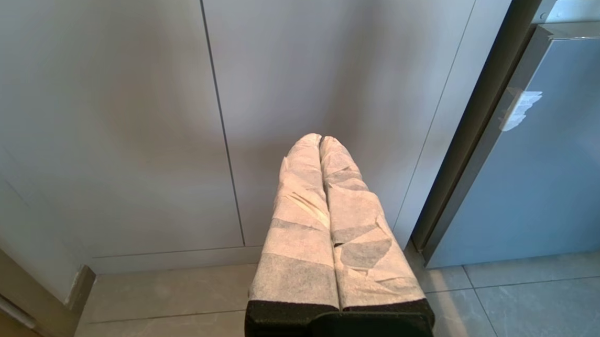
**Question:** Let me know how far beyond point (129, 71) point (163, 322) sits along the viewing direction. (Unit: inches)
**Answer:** approximately 15.2 inches

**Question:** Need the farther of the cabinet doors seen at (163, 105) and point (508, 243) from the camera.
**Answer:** point (508, 243)

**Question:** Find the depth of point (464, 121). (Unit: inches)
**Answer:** approximately 32.7 inches

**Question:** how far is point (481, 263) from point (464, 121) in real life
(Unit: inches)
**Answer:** approximately 22.8 inches

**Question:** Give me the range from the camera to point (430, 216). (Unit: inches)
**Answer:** approximately 41.0 inches

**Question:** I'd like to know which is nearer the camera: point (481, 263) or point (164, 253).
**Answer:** point (164, 253)

